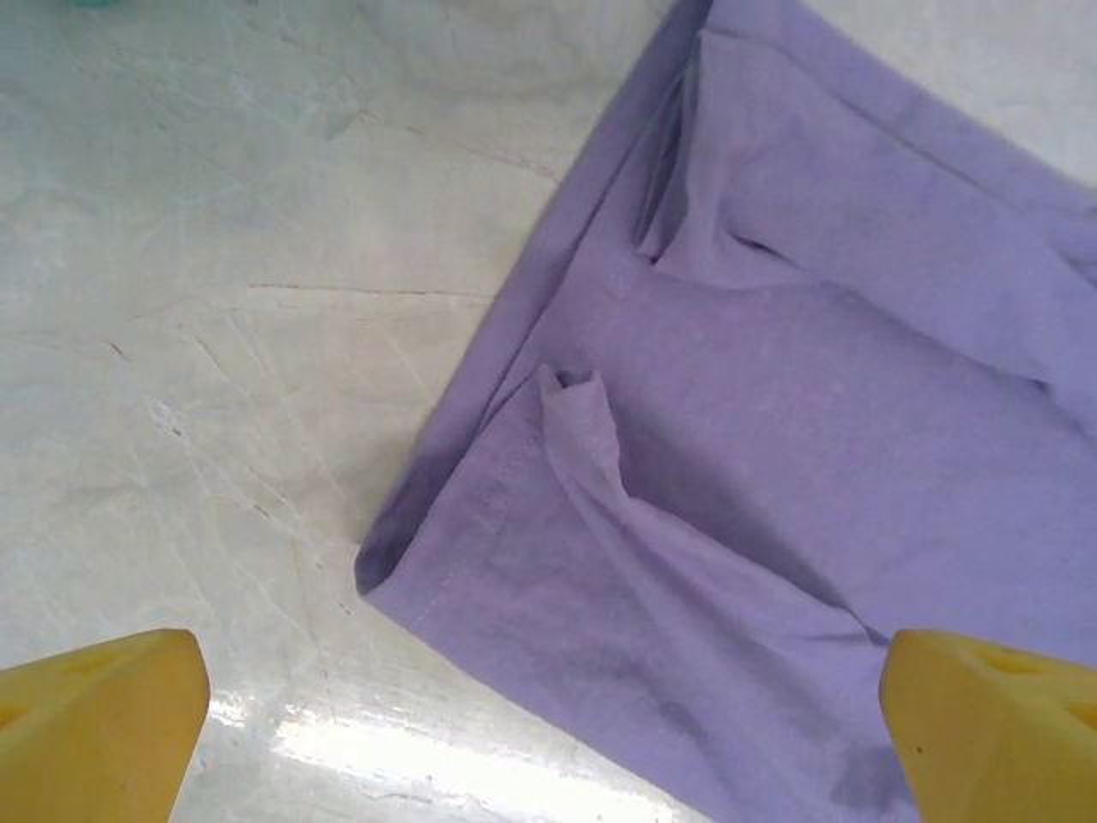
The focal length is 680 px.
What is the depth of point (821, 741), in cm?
24.3
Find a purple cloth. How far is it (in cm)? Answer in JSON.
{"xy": [763, 420], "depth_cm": 22.8}
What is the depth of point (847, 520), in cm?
23.8
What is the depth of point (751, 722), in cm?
23.7
